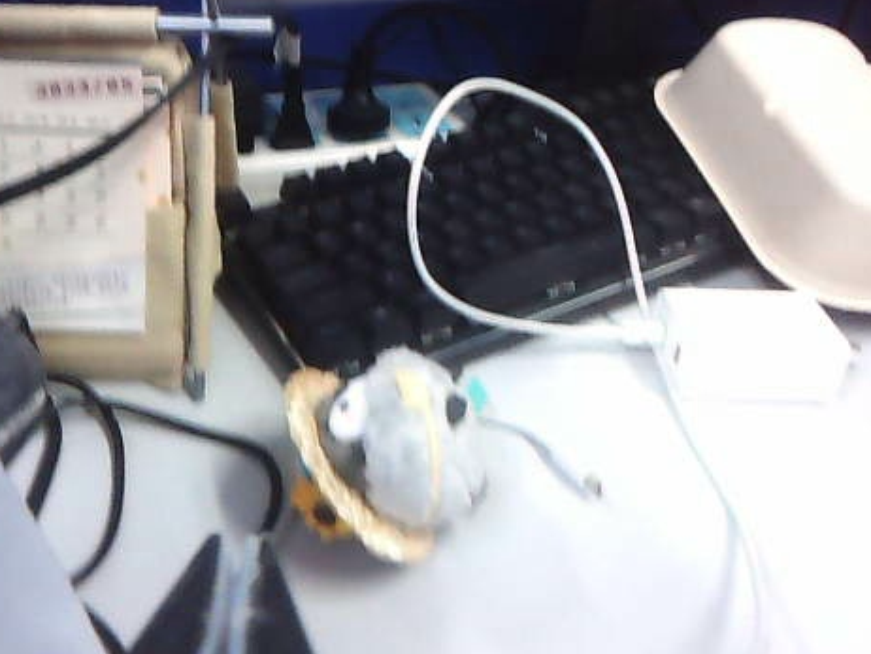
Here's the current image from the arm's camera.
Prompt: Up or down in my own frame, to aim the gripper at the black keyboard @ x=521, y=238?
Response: Move the gripper down.

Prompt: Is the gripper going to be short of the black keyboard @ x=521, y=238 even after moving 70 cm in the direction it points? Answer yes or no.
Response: No.

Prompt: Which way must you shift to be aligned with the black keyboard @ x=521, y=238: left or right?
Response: Right, no doubt.

